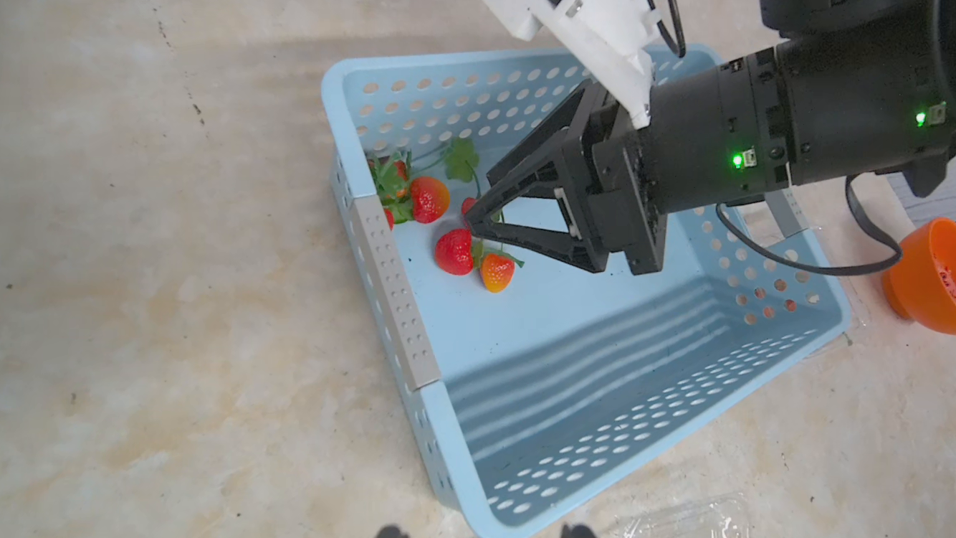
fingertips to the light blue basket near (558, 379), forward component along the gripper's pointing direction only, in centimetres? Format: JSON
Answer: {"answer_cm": 17.4}
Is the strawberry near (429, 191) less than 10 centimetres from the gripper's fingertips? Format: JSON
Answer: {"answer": false}
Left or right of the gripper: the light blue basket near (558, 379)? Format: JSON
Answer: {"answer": "right"}
